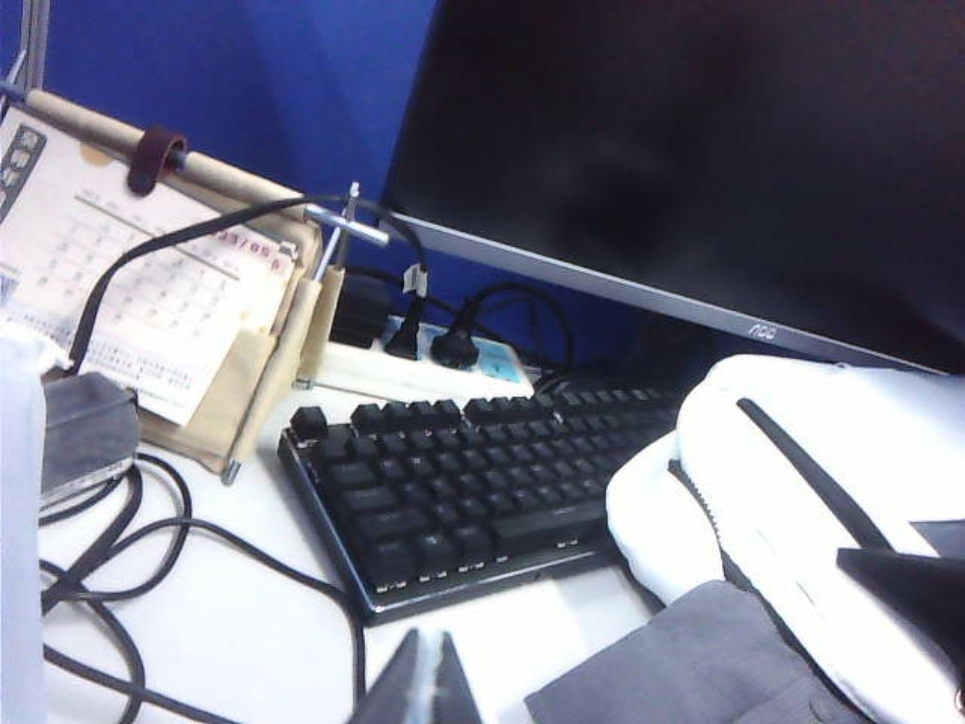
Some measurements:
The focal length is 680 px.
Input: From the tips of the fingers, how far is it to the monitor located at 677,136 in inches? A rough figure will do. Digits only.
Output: 16
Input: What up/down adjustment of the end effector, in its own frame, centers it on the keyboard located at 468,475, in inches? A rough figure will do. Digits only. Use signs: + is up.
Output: -7
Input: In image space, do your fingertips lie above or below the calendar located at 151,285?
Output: below
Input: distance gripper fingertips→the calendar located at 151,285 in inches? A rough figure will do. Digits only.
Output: 13
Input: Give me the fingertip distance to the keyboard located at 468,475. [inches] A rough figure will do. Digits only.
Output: 12
